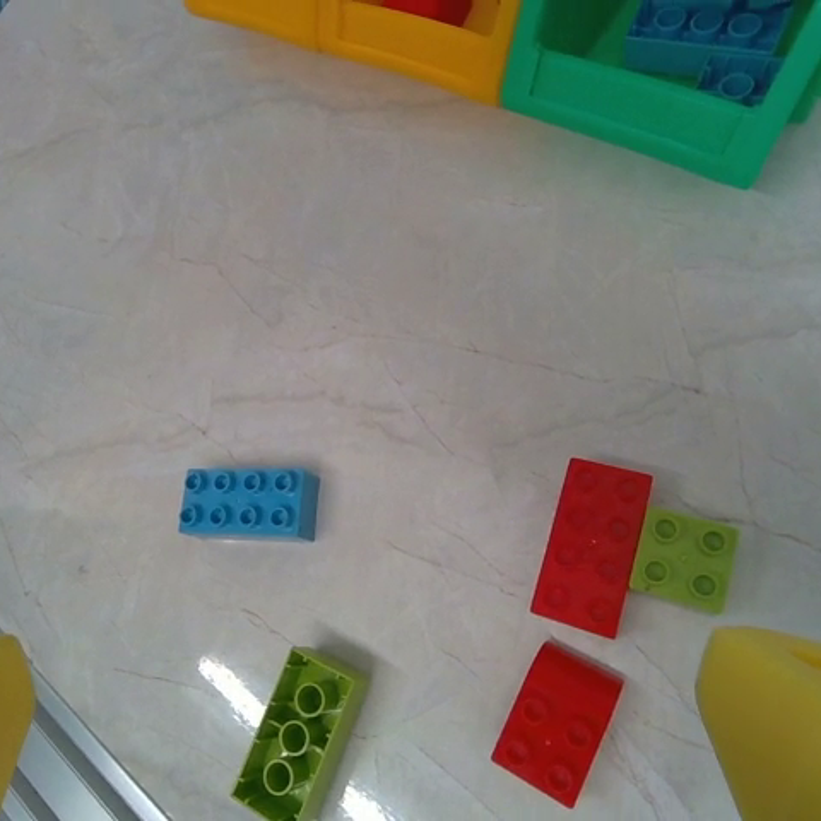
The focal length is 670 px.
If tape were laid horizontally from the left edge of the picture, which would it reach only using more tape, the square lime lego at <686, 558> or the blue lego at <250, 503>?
The square lime lego
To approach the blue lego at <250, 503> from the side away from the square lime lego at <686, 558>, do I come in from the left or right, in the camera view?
Left
